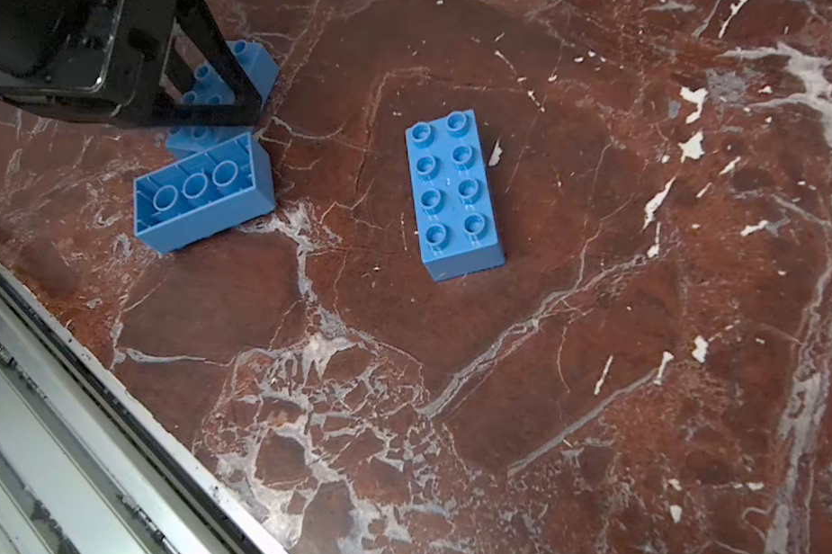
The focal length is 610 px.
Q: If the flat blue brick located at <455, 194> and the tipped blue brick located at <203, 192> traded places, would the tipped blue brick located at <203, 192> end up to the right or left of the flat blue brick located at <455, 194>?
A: right
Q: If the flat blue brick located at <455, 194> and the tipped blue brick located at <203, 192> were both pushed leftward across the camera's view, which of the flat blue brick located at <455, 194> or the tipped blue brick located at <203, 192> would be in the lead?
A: the tipped blue brick
